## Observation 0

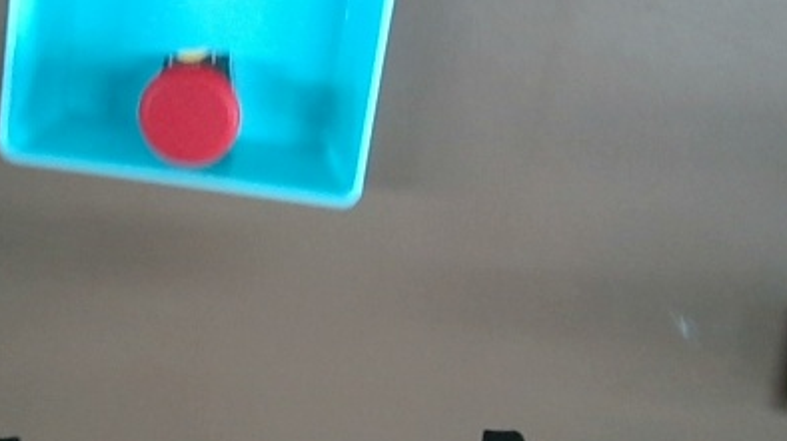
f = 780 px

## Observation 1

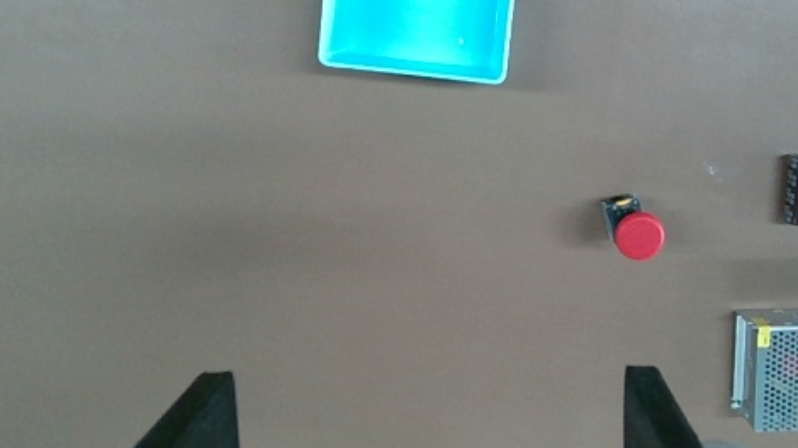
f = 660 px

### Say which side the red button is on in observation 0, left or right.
left

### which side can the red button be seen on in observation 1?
right

